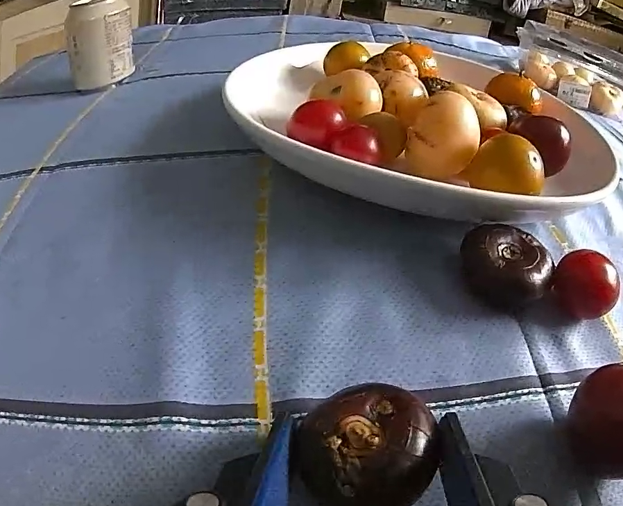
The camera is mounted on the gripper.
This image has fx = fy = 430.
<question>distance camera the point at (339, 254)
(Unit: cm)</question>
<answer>I'd say 18.6cm.</answer>
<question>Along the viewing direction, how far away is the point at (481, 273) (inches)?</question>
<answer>6.3in.</answer>
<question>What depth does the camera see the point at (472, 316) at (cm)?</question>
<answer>I'd say 16.3cm.</answer>
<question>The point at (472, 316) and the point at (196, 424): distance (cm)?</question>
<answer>11.3cm or so.</answer>
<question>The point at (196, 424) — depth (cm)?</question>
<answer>Estimated at 12.5cm.</answer>
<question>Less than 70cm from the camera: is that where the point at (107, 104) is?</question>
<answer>yes</answer>
